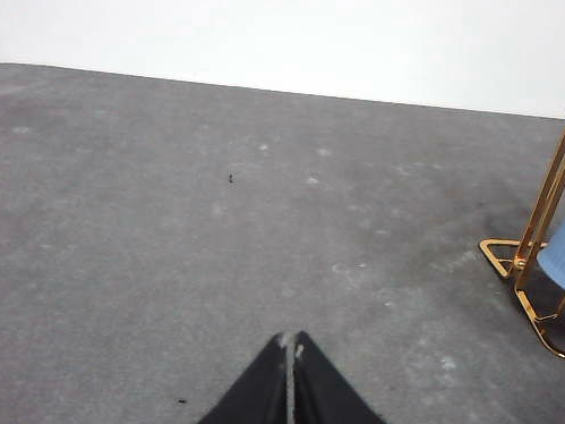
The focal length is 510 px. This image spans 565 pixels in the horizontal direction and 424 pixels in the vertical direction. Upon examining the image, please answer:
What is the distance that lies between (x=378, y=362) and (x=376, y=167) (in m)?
0.278

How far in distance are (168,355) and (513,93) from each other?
25.40 inches

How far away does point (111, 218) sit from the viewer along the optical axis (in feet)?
1.318

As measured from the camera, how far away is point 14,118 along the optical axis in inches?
21.65

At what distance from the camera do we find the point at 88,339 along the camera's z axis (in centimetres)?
29.0

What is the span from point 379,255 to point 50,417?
245 mm

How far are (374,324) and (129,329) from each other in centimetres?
14.9

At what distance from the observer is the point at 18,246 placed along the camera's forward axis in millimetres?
358

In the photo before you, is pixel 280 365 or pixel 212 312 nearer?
pixel 280 365

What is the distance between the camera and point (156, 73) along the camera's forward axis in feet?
2.355

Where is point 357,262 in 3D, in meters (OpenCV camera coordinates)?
(0.056, 0.038, 0.381)

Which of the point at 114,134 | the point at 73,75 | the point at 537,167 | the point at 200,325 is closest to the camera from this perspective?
the point at 200,325

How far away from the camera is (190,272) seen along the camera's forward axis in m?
0.351

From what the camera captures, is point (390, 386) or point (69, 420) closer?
point (69, 420)

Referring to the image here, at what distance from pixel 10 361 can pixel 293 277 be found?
0.177 m

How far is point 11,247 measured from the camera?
356 millimetres

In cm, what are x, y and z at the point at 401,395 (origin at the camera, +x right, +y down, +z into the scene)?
(6.4, 9.9, 27.6)

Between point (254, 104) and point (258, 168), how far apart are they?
0.621 ft

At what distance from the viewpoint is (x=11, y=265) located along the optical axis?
0.340 m

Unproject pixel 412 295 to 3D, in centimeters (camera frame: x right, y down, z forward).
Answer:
(9.0, 5.8, 35.3)

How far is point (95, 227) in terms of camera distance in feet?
1.274

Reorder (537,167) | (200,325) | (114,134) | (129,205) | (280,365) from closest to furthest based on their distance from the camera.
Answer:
1. (280,365)
2. (200,325)
3. (129,205)
4. (114,134)
5. (537,167)

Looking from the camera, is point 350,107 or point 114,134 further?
point 350,107
